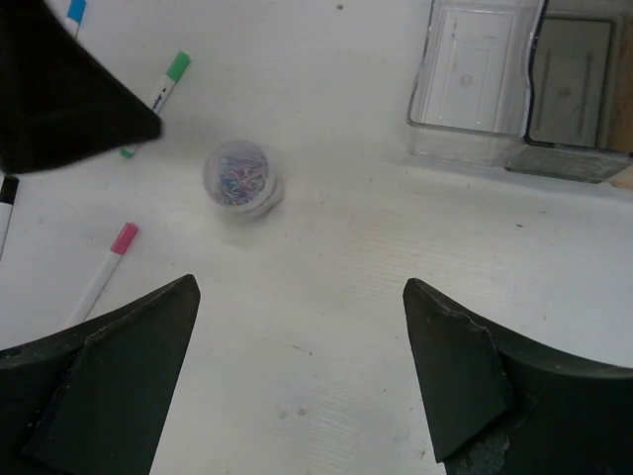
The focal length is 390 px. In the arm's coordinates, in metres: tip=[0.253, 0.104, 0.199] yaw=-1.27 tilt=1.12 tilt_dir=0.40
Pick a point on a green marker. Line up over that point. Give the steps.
Green marker: at (181, 61)
Where the gripper would land: (352, 310)
Offset right in the picture: about -0.169 m
Offset up in the picture: about 0.249 m
Picture right, in the arm's axes = (cos(yaw), sin(yaw)) = (cos(-1.27), sin(-1.27)) = (0.296, -0.955)
Picture up, in the arm's axes = (-sin(yaw), cos(yaw)) = (0.955, 0.296)
Move = offset right * picture right + offset up * picture up = -0.169 * (0.296, -0.955) + 0.249 * (0.955, 0.296) = (0.188, 0.235) m
Target = tip + move = (0.253, 0.104) + (0.188, 0.235) = (0.441, 0.339) m
Length of the move = sqrt(0.188^2 + 0.235^2) = 0.301 m
Already lined up (within 0.02 m)? 0.301 >= 0.02, so no
